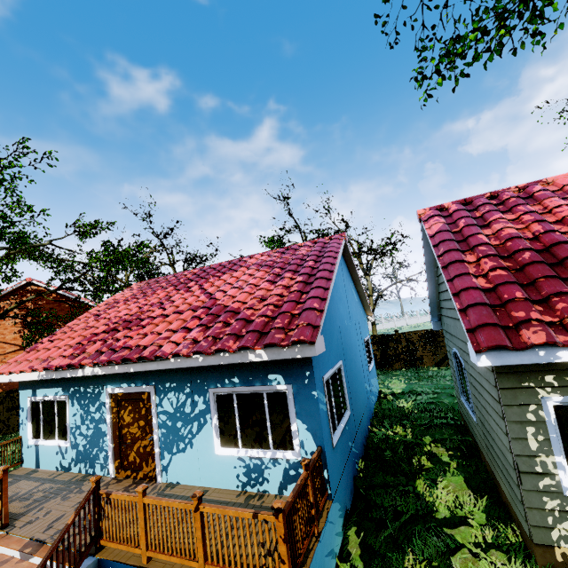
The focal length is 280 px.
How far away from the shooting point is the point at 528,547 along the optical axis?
4.59 m

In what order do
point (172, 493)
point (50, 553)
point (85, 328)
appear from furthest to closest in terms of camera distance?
point (85, 328) → point (172, 493) → point (50, 553)

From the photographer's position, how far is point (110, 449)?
24.3ft

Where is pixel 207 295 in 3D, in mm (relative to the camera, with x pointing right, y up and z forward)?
(-2372, -343, 8773)

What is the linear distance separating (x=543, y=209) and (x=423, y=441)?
22.4ft

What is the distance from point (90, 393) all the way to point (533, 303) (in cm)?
1030

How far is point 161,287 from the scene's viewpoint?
11305mm

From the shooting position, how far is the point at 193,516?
4.11 m

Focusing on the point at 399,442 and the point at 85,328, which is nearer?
the point at 399,442

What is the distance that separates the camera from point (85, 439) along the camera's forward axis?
25.7 ft

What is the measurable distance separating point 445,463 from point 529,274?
209 inches

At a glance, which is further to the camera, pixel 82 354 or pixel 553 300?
pixel 82 354

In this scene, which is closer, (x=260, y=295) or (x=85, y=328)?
(x=260, y=295)

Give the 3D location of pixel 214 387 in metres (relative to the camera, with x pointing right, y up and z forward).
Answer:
(-1.56, -2.32, 6.37)

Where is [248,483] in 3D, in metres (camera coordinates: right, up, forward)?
(-0.75, -4.14, 5.90)

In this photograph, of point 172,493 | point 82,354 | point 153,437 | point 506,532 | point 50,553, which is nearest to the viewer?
point 50,553

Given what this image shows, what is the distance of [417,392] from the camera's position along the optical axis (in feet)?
43.8

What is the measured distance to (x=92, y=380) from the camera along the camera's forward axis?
7898mm

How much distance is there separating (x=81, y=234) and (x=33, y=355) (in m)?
15.4

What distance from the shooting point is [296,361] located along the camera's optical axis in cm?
567

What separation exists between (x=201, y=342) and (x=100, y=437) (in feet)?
15.0

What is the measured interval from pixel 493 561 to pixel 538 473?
1690mm

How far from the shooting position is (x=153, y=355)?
252 inches
